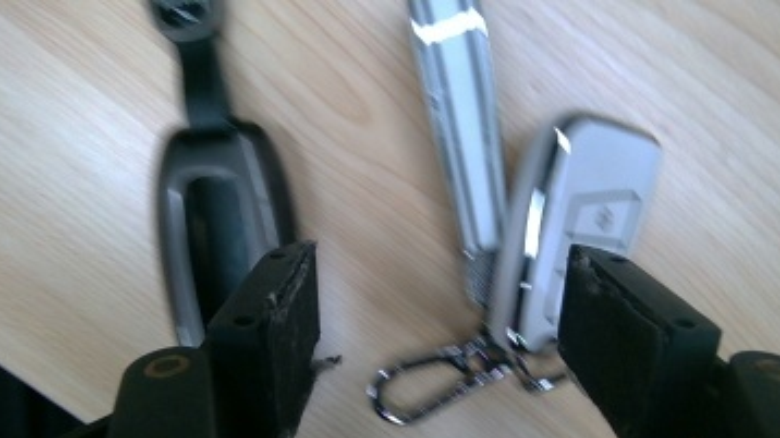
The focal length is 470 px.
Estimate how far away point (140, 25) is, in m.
0.136
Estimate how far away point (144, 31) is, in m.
0.136
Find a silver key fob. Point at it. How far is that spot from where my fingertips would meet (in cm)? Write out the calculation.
Where the fingertips would meet: at (439, 297), depth ≈ 11.2 cm
Silver key fob: at (591, 162), depth ≈ 12.0 cm
Ahead = object depth - fingertip depth = 12.0 - 11.2 = 0.8 cm
Right of the fingertips ≈ 4.0 cm
Down from the fingertips ≈ -3.4 cm
Distance = √(ahead² + right² + down²) = √(0.8² + 4.0² + (-3.4)²) = 5.3 cm
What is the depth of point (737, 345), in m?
0.154
